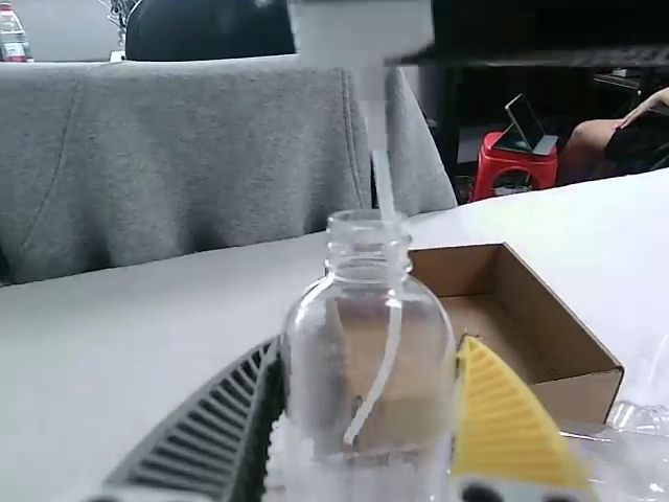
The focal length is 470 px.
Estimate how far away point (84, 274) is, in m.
0.496
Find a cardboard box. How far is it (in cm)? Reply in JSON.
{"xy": [493, 297], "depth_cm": 41.8}
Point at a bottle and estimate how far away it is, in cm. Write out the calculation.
Location: (336, 345)
Endpoints: (281, 356), (454, 356)
Span in pixels = 454 - 281 = 173 px
Physical span ≈ 4.1 cm
Distance = focal length * physical span / span in pixels = 470 * 4.1 / 173 = 11.1 cm
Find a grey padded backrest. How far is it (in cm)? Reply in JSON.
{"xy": [136, 162], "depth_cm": 42.3}
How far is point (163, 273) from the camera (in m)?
0.488
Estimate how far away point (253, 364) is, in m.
0.108
